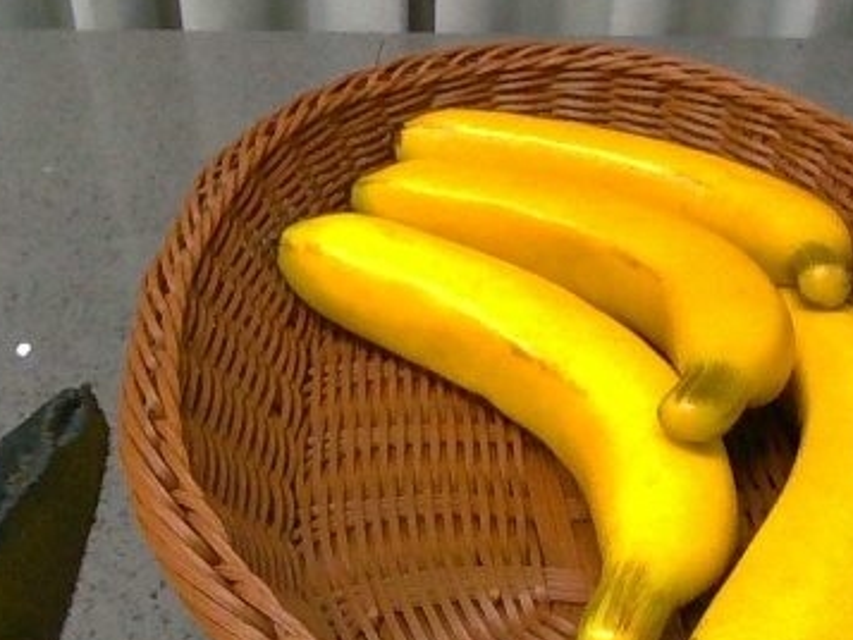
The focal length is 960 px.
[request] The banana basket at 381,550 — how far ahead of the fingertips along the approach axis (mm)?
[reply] 103 millimetres
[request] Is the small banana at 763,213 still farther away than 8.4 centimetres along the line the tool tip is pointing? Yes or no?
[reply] yes
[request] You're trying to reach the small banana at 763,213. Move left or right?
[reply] right
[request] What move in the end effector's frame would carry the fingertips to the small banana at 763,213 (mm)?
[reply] 124 millimetres to the right, then 104 millimetres down, then 209 millimetres forward
